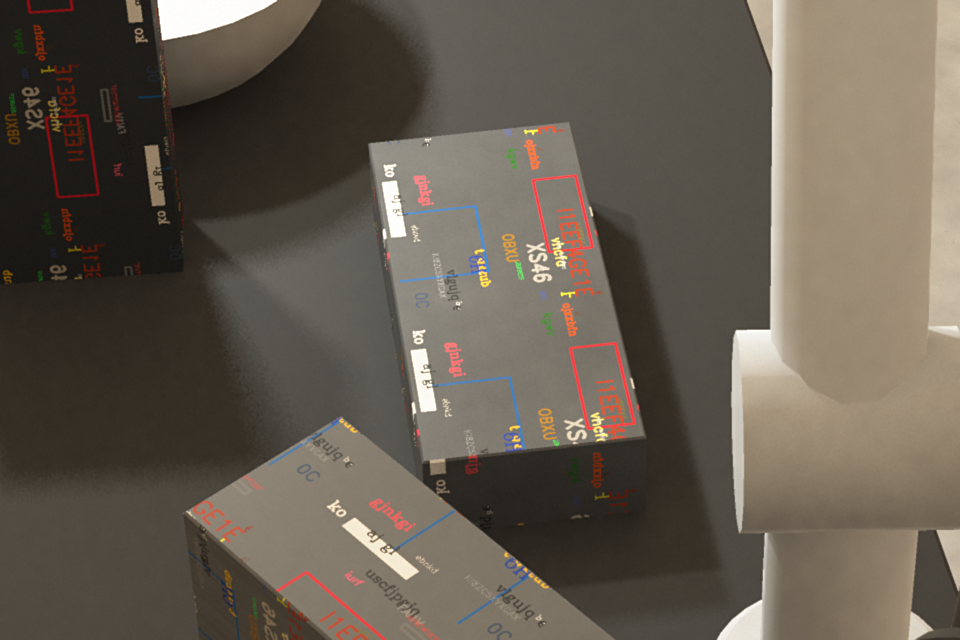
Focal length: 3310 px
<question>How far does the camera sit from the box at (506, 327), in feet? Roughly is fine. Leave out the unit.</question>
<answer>4</answer>
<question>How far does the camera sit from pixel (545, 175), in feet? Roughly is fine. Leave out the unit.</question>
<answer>4</answer>
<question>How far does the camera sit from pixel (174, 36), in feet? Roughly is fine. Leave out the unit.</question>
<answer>5</answer>
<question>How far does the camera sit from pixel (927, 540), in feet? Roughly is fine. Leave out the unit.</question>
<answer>4</answer>
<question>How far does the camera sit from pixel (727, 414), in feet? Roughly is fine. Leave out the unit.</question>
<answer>4</answer>
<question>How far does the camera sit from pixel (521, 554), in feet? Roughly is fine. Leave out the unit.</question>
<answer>4</answer>
